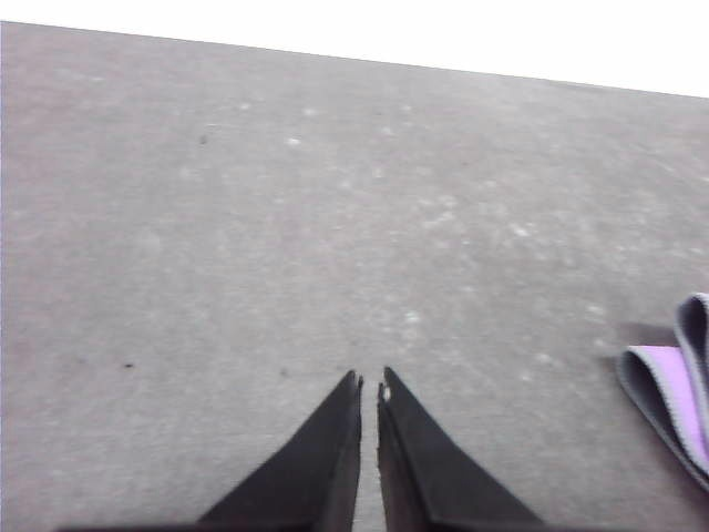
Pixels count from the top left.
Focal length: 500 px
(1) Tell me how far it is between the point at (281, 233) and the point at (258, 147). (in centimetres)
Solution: about 13.2 cm
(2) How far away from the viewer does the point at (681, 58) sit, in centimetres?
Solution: about 75.8 cm
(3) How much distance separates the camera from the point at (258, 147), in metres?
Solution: about 0.447 m
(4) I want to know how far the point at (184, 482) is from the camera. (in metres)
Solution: about 0.205 m
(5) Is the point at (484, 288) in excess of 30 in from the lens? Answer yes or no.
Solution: no
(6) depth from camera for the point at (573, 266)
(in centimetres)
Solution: about 36.9 cm
